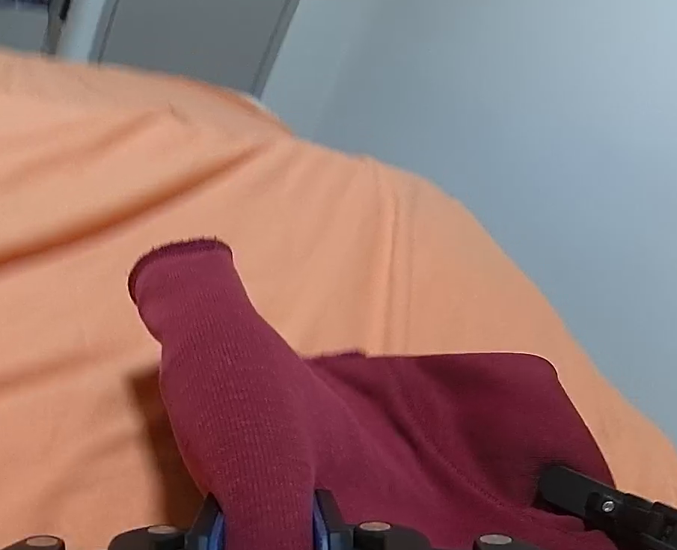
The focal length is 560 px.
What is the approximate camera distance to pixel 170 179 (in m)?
0.525

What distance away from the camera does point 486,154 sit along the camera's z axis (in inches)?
83.75

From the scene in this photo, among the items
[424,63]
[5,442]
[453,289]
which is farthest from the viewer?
[424,63]

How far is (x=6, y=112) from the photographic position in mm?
514

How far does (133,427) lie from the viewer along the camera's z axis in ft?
0.796

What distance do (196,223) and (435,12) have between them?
2.328 m

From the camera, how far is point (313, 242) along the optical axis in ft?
1.810

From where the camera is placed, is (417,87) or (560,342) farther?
(417,87)

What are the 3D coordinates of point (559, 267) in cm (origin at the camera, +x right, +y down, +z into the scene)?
(75.0, -4.7, 182.1)

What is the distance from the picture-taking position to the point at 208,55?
2691 mm

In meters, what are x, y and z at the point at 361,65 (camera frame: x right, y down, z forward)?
(0.143, -1.111, 2.843)

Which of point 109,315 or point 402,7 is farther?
point 402,7

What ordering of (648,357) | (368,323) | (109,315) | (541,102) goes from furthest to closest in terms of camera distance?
1. (541,102)
2. (648,357)
3. (368,323)
4. (109,315)

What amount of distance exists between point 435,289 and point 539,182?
4.982ft

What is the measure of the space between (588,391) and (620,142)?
1413 millimetres

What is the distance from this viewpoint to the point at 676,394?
1.398 m

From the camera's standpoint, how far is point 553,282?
1837 mm

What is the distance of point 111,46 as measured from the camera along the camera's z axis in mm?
2437

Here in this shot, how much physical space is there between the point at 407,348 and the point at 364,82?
2578 mm

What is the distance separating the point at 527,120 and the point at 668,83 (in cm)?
60.2

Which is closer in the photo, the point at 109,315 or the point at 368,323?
the point at 109,315

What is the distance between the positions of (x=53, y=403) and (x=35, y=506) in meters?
0.059

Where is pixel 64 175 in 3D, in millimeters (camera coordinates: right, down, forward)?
(-238, -96, 455)
